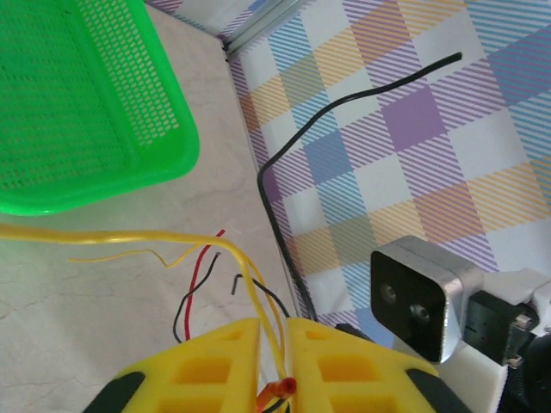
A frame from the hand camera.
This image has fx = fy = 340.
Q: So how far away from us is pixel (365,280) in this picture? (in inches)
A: 26.0 in.
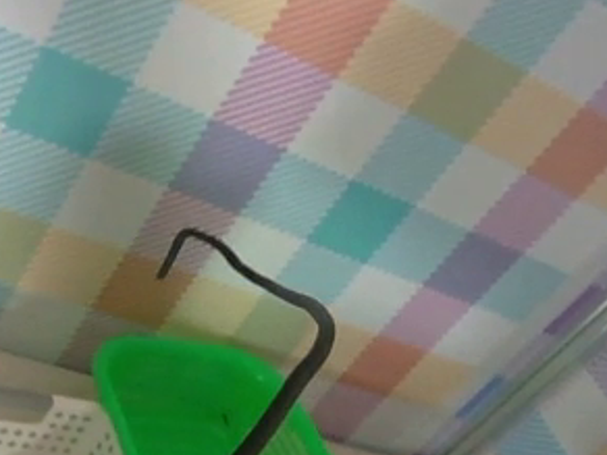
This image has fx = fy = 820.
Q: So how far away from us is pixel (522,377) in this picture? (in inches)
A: 45.4 in.
